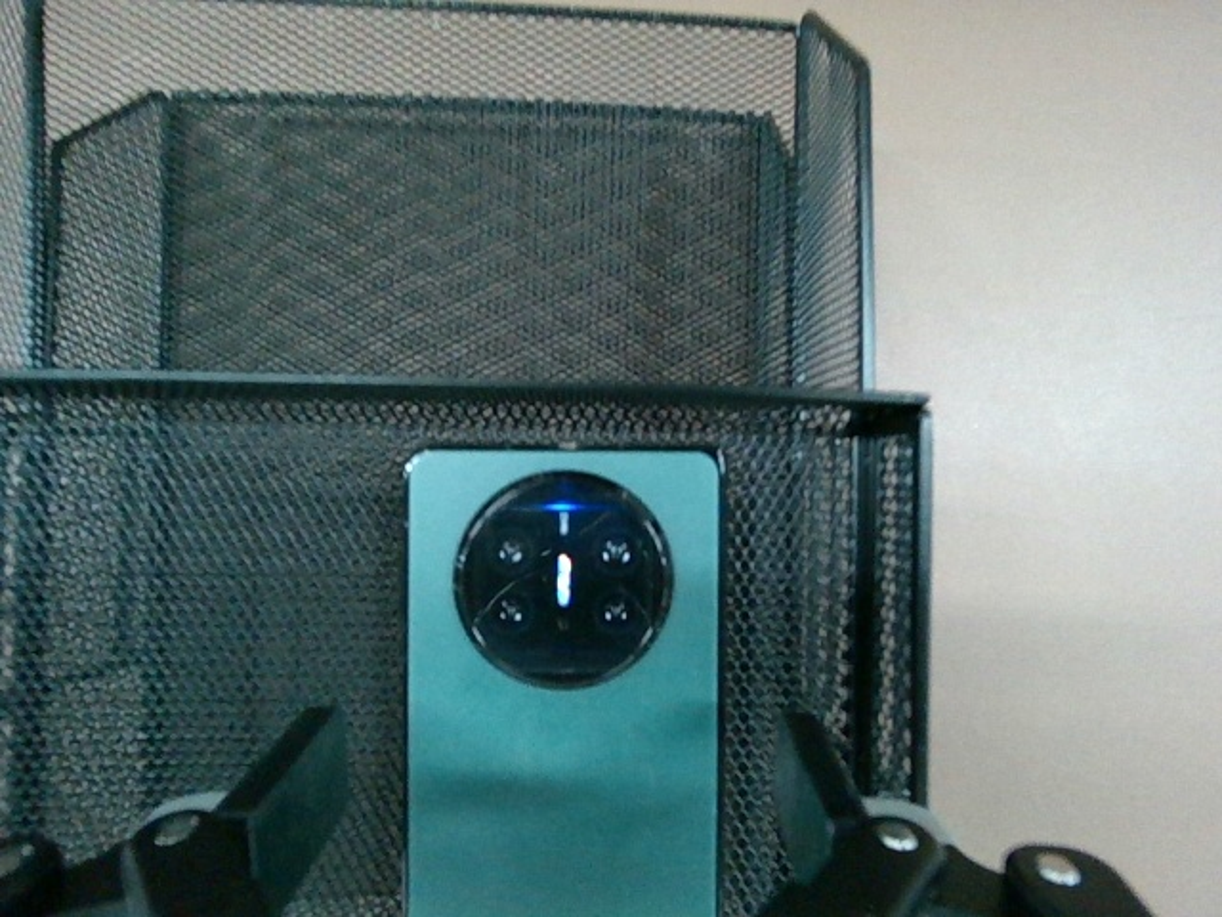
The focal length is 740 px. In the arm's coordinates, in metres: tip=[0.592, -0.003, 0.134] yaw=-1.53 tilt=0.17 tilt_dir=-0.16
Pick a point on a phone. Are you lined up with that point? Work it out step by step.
Phone: pixel (566, 767)
Spot straight below the gripper: (567, 730)
Gap right in the image ≈ 0.000 m
Gap up in the image ≈ -0.007 m
Image right, in the arm's axes = (cos(yaw), sin(yaw)) = (cos(-1.53), sin(-1.53)) = (0.041, -0.999)
Image up, in the arm's axes = (-sin(yaw), cos(yaw)) = (0.999, 0.041)
Move = gap right * image right + gap up * image up = 0.000 * (0.041, -0.999) + (-0.007) * (0.999, 0.041) = (-0.007, 0.000) m
Target = tip + move = (0.592, -0.003) + (-0.007, 0.000) = (0.585, -0.003) m
Length of the move = sqrt((-0.007)^2 + 0.000^2) = 0.007 m
Lined up (within 0.02 m)? 0.007 < 0.02, so yes
